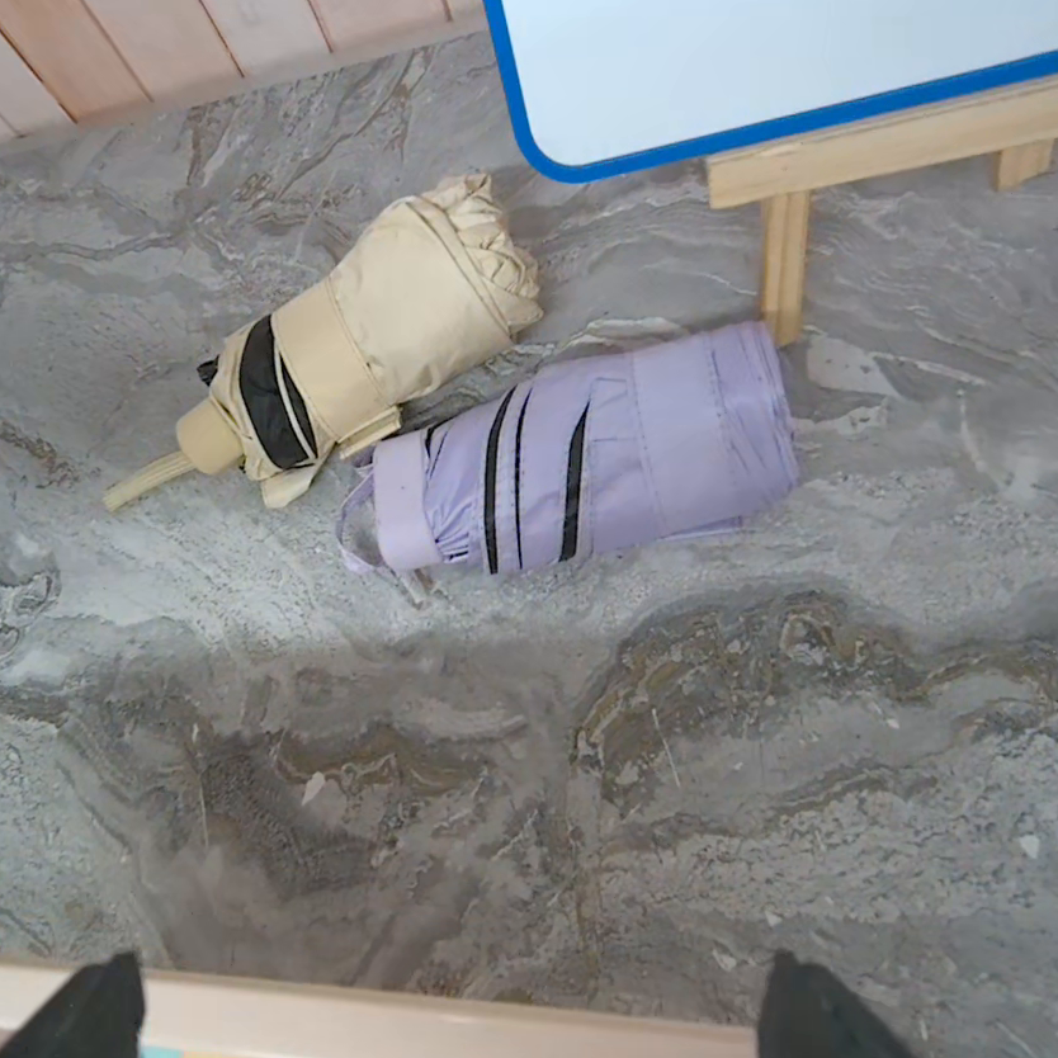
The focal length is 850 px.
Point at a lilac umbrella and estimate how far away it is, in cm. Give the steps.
Position in the image: (637, 447)
Edges: (541, 371), (581, 555)
Span in pixels = sqrt((581 - 541)^2 + (555 - 371)^2) = 188 px
Physical span ≈ 6.7 cm
Depth = focal length * physical span / span in pixels = 850 * 6.7 / 188 = 30.3 cm
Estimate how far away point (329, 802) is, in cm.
33.4
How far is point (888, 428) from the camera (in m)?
0.312
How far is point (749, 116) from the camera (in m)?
0.272
